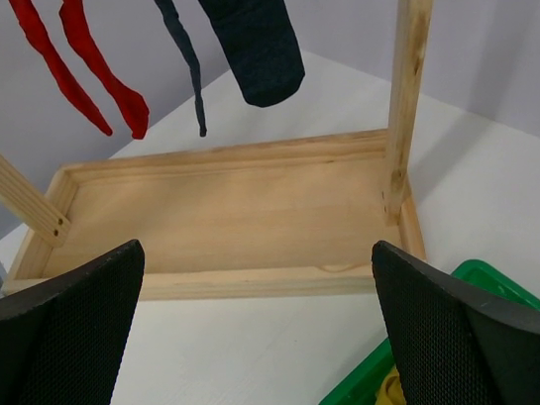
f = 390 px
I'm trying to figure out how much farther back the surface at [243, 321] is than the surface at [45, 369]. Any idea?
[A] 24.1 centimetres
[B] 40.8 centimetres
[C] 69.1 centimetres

[B]

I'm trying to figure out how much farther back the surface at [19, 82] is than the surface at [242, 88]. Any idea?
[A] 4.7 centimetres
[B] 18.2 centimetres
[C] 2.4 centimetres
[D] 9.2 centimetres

[B]

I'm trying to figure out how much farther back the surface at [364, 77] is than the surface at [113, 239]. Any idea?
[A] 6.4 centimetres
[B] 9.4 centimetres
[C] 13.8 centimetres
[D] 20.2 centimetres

[C]

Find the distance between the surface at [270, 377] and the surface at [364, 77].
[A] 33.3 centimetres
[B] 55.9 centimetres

[B]

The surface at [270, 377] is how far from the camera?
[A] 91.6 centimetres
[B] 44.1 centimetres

[B]

